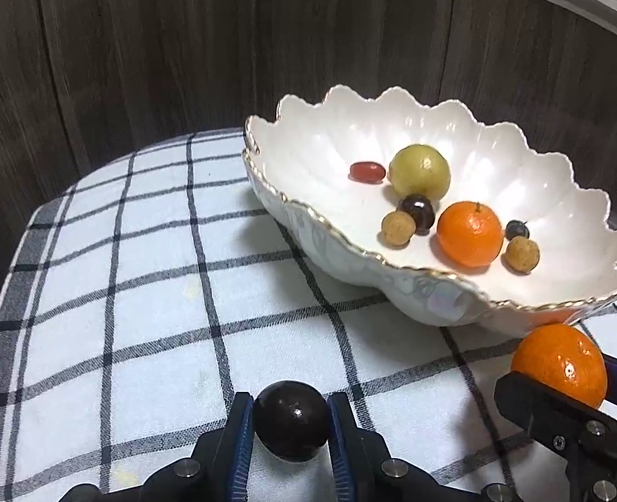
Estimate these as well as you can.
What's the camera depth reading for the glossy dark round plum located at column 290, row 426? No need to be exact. Looking through the camera, the glossy dark round plum located at column 290, row 426 is about 10 centimetres away.
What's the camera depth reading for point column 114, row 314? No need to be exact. Looking through the camera, point column 114, row 314 is about 18 centimetres away.
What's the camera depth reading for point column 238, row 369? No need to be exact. Looking through the camera, point column 238, row 369 is about 16 centimetres away.
